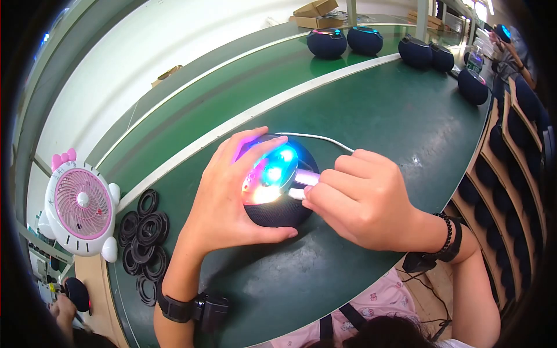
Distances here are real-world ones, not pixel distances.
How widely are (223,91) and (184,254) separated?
505 mm

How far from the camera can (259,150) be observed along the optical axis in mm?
181

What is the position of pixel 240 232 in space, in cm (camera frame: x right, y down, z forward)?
(-4.2, 6.0, 16.2)

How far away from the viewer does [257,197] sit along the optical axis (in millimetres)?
182

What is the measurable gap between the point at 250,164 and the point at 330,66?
56.5 cm

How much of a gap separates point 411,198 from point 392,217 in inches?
6.91

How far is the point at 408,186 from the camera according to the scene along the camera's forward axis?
249mm

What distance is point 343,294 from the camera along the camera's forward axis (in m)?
0.191

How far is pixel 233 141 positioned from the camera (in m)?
0.194

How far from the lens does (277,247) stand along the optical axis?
244 millimetres

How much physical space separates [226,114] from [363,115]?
1.248 ft

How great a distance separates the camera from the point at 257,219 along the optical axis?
0.581 ft

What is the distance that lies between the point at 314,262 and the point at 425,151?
0.960 feet

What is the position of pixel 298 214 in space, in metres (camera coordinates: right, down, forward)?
(0.016, 0.048, 0.191)

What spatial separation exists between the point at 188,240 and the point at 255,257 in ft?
0.384

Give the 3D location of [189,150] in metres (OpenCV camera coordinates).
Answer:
(-0.228, -0.049, 0.385)

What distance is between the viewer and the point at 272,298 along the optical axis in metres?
0.203

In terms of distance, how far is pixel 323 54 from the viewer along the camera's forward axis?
0.527m
